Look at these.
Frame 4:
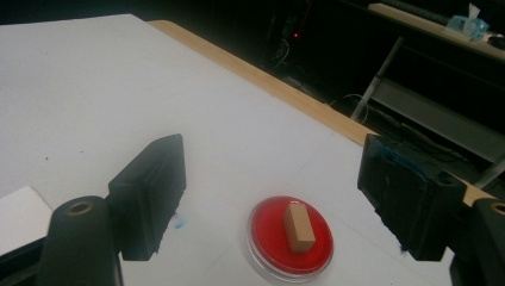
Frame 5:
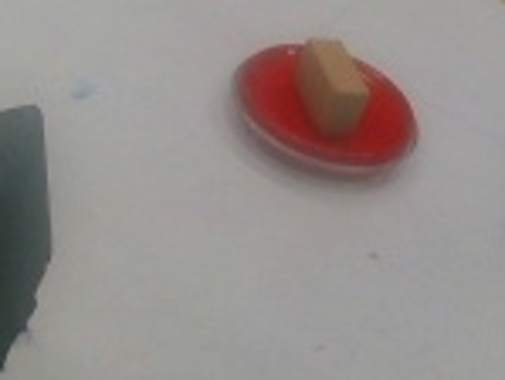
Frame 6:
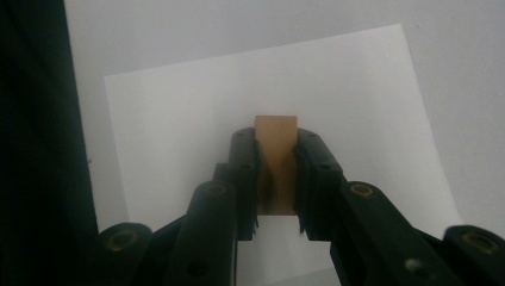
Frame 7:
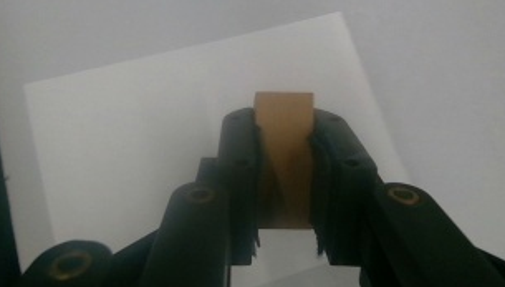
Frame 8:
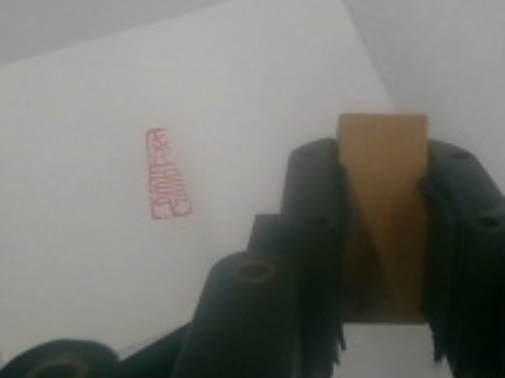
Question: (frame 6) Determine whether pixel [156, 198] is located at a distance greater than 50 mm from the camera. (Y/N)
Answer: Y

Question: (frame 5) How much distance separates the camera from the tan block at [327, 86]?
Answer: roughly 281 mm

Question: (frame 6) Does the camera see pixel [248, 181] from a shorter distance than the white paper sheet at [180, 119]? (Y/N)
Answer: Y

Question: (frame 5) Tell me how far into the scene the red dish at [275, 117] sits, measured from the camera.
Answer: roughly 290 mm

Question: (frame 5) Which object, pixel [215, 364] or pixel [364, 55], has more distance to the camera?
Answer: pixel [364, 55]

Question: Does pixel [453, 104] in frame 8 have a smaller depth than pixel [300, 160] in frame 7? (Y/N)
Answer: N

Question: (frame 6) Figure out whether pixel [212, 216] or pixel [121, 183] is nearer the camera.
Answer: pixel [212, 216]

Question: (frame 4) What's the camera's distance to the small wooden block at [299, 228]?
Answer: roughly 209 mm

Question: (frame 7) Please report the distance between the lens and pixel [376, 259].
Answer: roughly 72 mm

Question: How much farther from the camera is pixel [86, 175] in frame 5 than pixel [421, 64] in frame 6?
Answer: 131 mm

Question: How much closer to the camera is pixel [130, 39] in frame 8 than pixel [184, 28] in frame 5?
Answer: 142 mm

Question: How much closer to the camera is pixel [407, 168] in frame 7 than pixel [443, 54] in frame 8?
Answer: 40 mm

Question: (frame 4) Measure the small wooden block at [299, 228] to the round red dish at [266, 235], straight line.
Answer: roughly 32 mm

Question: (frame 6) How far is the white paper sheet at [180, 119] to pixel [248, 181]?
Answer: roughly 57 mm

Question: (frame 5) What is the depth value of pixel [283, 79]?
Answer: roughly 311 mm

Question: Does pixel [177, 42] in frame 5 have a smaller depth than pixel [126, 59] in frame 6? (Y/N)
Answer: N

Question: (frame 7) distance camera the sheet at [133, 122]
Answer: roughly 151 mm

